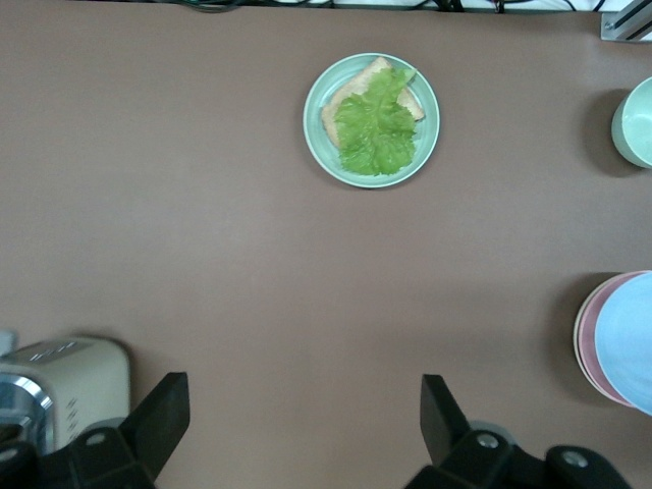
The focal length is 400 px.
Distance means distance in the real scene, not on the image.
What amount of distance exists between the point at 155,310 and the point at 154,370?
0.299 feet

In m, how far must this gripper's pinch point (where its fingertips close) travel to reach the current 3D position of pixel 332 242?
0.439

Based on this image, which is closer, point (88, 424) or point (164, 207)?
point (88, 424)

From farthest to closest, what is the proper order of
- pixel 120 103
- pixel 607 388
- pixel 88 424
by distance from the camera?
pixel 120 103 > pixel 607 388 > pixel 88 424

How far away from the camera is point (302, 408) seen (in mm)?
594

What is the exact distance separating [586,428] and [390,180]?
1.573 feet

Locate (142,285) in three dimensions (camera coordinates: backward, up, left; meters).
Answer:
(-0.597, -0.056, 0.284)

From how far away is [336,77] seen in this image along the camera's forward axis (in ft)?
1.928

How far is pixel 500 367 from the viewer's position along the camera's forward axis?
59.5 centimetres

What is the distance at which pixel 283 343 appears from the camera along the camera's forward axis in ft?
1.952

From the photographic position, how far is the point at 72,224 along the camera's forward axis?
23.55 inches

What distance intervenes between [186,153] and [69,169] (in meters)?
0.182

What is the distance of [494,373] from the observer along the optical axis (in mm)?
595

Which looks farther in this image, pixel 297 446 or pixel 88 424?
pixel 297 446

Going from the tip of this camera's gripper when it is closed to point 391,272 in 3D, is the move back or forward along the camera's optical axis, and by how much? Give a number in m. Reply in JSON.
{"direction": "forward", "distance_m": 0.432}

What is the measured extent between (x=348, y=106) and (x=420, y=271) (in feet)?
0.865

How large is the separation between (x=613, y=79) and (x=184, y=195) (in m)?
0.680

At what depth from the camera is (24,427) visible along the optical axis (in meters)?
0.423

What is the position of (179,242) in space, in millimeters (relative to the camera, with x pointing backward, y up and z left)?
(-598, 9, 227)

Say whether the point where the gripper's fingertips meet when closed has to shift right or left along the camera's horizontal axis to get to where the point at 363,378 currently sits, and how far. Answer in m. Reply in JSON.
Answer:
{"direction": "right", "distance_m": 0.061}

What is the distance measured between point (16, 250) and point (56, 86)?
25.9 centimetres

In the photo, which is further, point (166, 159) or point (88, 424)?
point (166, 159)

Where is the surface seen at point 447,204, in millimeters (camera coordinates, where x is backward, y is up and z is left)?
(-598, 68, -180)

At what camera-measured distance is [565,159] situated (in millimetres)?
599

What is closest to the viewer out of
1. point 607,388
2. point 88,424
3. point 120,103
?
point 88,424

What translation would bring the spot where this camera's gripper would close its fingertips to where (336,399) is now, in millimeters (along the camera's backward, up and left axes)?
(-429, -165, -22)

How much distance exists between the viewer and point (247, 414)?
0.594m
